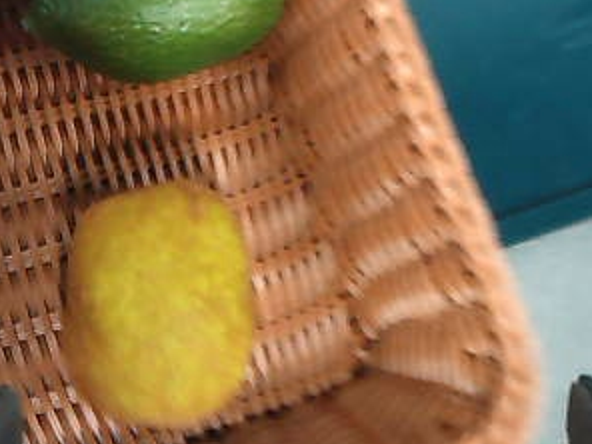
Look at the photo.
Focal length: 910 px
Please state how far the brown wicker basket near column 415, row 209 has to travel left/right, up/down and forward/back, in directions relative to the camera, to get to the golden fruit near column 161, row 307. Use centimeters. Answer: 7.3 cm left / 2.6 cm down / 2.9 cm back
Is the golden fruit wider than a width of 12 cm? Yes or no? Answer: No
